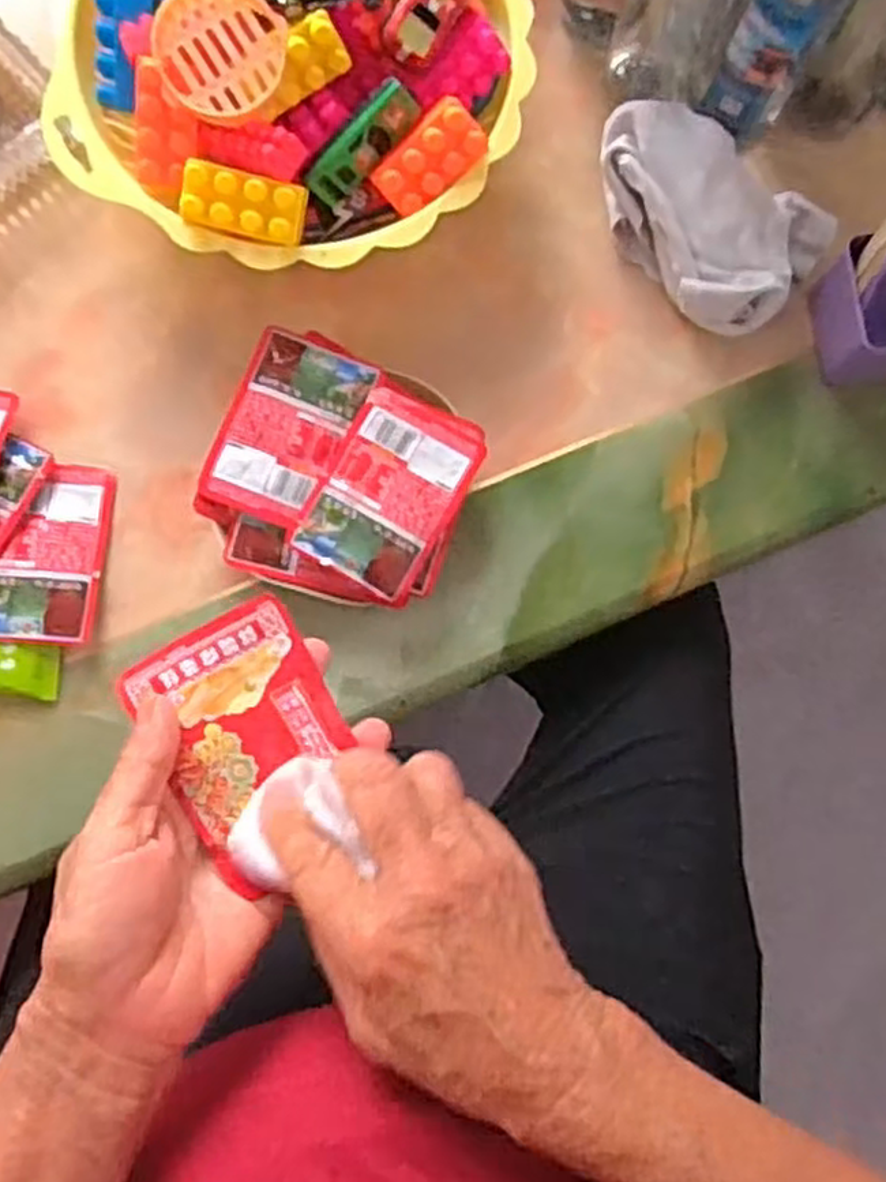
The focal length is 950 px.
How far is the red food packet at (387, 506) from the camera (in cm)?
50.4
